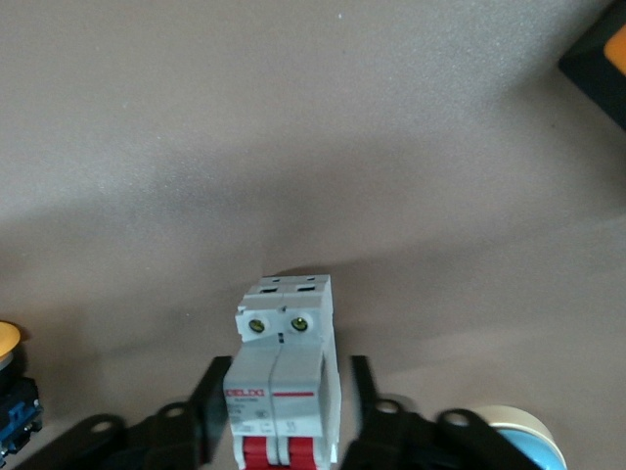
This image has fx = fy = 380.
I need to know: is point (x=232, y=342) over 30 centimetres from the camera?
no
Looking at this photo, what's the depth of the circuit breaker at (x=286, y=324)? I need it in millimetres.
154 millimetres
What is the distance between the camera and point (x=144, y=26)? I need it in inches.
6.7 inches
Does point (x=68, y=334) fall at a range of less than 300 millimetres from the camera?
yes
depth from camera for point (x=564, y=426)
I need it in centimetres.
19.7 centimetres
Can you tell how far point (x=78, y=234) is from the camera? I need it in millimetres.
203 millimetres
